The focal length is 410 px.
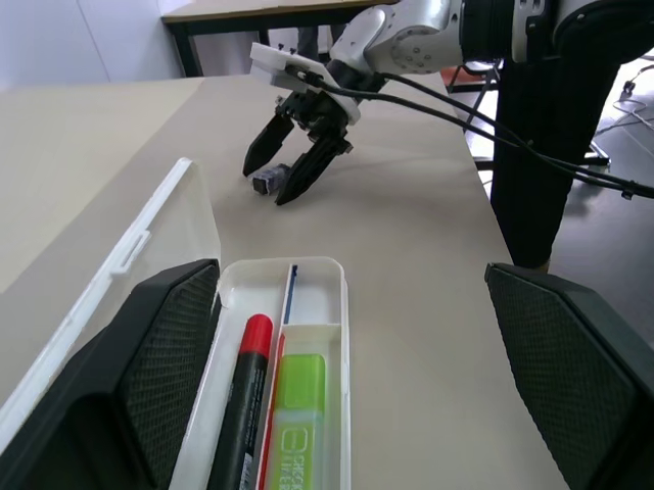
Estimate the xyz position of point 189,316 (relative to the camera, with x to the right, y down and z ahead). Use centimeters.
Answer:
(-2.8, 1.4, 8.2)

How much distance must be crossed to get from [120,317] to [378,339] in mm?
198

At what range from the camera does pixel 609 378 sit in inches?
2.36

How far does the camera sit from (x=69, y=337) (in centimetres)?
13.2

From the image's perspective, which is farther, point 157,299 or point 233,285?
point 233,285

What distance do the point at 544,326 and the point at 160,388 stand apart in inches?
2.77

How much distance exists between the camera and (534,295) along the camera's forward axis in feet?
0.265

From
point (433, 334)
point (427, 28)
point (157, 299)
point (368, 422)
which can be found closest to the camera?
point (157, 299)

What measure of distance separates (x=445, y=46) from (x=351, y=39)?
0.085 metres

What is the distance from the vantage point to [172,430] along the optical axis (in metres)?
0.072

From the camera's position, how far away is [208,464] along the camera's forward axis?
7.66 inches

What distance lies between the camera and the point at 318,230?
0.337 m

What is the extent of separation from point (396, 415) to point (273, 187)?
0.242m

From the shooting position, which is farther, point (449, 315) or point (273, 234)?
point (273, 234)

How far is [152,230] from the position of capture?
188 millimetres

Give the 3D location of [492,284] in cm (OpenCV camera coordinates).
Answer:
(4.2, 1.0, 10.2)

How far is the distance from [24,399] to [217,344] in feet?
0.460

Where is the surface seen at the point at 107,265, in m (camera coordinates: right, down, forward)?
(-0.085, 0.007, 0.156)

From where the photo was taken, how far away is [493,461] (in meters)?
0.186

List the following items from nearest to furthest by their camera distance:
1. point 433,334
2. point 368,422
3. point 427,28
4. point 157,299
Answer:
1. point 157,299
2. point 368,422
3. point 433,334
4. point 427,28

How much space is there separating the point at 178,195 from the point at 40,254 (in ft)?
0.686

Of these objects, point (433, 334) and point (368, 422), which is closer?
point (368, 422)

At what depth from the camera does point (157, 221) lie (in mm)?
193
